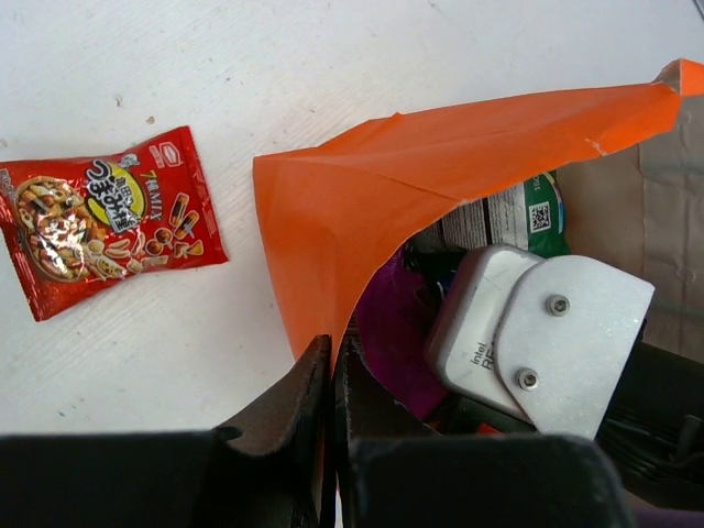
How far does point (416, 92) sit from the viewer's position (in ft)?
1.308

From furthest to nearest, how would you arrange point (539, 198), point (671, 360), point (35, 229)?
point (35, 229) > point (539, 198) > point (671, 360)

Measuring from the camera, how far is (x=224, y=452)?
3.4cm

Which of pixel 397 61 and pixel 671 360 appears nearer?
pixel 671 360

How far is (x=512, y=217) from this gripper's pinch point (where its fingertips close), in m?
0.140

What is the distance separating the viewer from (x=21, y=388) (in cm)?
33.6

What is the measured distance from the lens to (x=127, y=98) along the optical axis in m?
0.341

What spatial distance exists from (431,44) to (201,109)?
0.218m

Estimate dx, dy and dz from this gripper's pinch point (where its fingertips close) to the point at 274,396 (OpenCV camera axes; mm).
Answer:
(-10, 3, -57)

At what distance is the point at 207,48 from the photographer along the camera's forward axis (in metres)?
0.352

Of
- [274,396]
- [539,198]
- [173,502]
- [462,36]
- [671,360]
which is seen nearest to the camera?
[173,502]

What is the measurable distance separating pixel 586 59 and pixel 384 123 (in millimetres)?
240

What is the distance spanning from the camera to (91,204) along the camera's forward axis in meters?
0.308

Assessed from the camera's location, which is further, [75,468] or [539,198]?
[539,198]

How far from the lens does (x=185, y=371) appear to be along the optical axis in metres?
0.366

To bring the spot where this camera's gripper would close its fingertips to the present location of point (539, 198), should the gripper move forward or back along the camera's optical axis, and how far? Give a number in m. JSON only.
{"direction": "forward", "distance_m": 0.090}

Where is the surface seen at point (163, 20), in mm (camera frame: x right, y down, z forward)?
(-159, -200, 343)

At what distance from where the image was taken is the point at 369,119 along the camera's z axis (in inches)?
15.33

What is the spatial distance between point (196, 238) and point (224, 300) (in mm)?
60

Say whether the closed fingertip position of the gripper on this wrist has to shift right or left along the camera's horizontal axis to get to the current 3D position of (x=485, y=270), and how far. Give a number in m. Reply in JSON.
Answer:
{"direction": "right", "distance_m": 0.044}

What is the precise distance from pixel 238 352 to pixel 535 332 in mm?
307

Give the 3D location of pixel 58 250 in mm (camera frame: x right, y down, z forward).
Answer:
(-213, -12, 301)

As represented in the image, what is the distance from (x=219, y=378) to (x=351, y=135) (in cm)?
24.1

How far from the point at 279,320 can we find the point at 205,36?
9.71 inches

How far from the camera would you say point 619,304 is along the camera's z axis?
11.4cm

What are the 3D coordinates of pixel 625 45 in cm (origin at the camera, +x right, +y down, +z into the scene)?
(28.3, -23.6, 45.0)

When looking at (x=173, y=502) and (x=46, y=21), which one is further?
(x=46, y=21)
